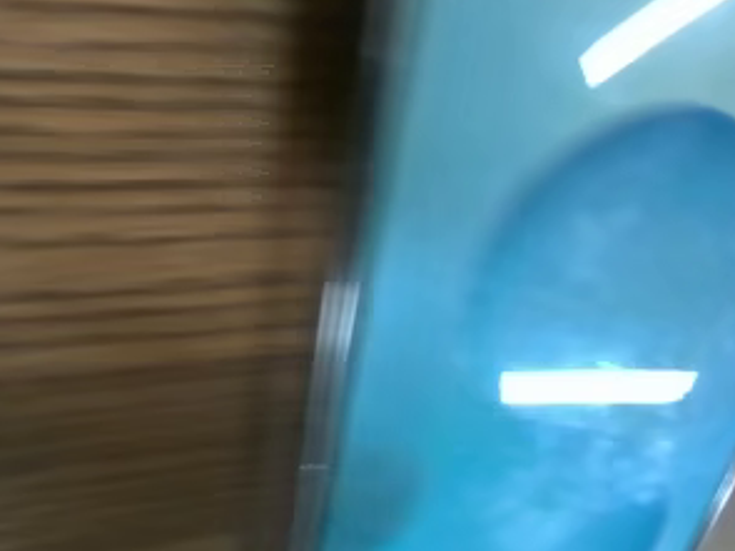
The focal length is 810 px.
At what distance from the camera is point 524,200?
0.093 metres

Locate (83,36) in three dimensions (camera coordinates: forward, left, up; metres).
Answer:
(0.073, 0.026, 0.022)

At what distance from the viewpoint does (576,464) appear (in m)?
0.118

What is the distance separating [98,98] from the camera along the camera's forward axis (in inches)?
2.98

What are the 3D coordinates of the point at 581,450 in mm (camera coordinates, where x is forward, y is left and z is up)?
(117, -29, -24)

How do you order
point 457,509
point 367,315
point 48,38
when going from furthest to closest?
point 457,509, point 367,315, point 48,38

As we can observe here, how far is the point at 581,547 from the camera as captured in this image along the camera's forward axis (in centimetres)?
12.8

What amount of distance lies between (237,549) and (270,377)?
0.029 metres

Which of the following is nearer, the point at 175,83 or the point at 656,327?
the point at 175,83

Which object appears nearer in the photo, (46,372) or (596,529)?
(46,372)

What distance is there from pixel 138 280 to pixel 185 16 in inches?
1.10

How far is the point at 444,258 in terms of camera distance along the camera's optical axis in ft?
0.302

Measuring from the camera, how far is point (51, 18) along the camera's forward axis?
0.232ft

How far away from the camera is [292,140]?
8.6cm

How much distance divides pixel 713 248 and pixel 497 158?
0.113ft

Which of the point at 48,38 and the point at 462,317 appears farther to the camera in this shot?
the point at 462,317

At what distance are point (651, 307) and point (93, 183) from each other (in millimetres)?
70

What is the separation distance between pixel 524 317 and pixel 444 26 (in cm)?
3.7

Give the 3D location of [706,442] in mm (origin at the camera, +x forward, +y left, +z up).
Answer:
(126, -48, -24)

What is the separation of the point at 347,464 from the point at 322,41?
51mm

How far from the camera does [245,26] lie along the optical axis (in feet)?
0.258

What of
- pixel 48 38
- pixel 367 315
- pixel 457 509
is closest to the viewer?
pixel 48 38

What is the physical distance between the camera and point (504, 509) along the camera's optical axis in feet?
0.384
